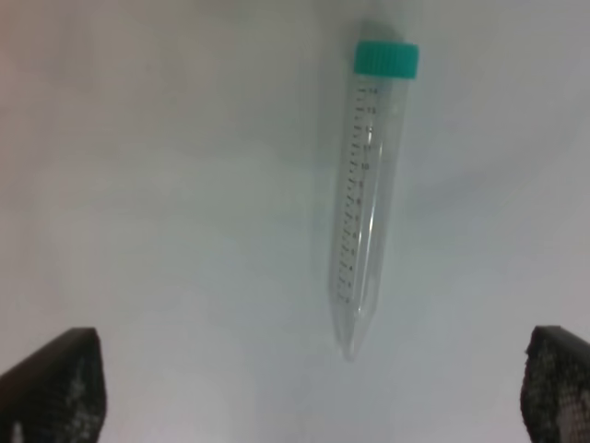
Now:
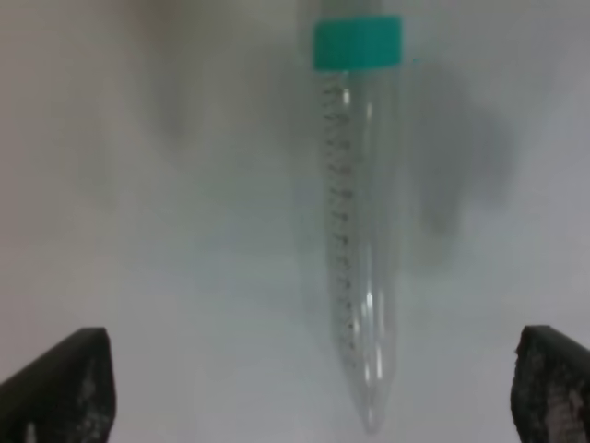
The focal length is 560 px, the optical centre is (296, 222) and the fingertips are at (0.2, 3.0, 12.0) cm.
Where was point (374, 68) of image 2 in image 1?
[399, 78]
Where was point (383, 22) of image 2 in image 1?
[407, 49]
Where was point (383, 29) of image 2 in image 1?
[408, 54]
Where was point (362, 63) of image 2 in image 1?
[392, 73]
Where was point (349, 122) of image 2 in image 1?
[376, 114]
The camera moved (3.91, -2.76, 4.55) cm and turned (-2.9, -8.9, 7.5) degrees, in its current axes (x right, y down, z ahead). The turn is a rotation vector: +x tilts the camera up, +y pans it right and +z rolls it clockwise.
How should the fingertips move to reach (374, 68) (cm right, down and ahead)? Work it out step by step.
Match in image 1: (399, 78)
Lens distortion: small
Without the rotation = (399, 78) rotated by (2.9, 8.9, -7.5) degrees = (471, 22)
Disparity in x = 471 − 374 = 97 px
Pixels from centre = 471 − 296 = 175 px
Depth = (focal length × move right − pixels from centre × move ahead) ÷ disparity = (560 × 3.91 − 175 × 4.55) ÷ 97 = (2189.6 − 796.25) ÷ 97 = 1393.35 ÷ 97 = 14.4 cm
Right of the camera = (x − centre x) × depth ÷ focal length = (374 − 296) × 14.4 ÷ 560 = 2.0 cm
Down from the camera = (y − centre y) × depth ÷ focal length = (68 − 222) × 14.4 ÷ 560 = -4.0 cm
Offset = (right, down, depth) − fingertips = (2.0, -4.0, 14.4) − (0.2, 3.0, 12.0) = (1.8, -7.0, 2.4) cm
Between the fingers? no
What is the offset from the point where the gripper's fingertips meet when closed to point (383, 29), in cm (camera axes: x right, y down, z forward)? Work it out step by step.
Match in image 1: (408, 54)
Lens distortion: small
Without the rotation = (408, 54) rotated by (2.9, 8.9, -7.5) degrees = (478, -5)
Disparity in x = 478 − 383 = 95 px
Pixels from centre = 478 − 296 = 182 px
Depth = (focal length × move right − pixels from centre × move ahead) ÷ disparity = (560 × 3.91 − 182 × 4.55) ÷ 95 = (2189.6 − 828.1) ÷ 95 = 1361.5 ÷ 95 = 14.3 cm
Right of the camera = (x − centre x) × depth ÷ focal length = (383 − 296) × 14.3 ÷ 560 = 2.2 cm
Down from the camera = (y − centre y) × depth ÷ focal length = (29 − 222) × 14.3 ÷ 560 = -4.9 cm
Offset = (right, down, depth) − fingertips = (2.2, -4.9, 14.3) − (0.2, 3.0, 12.0) = (2.0, -7.9, 2.3) cm
Between the fingers? no
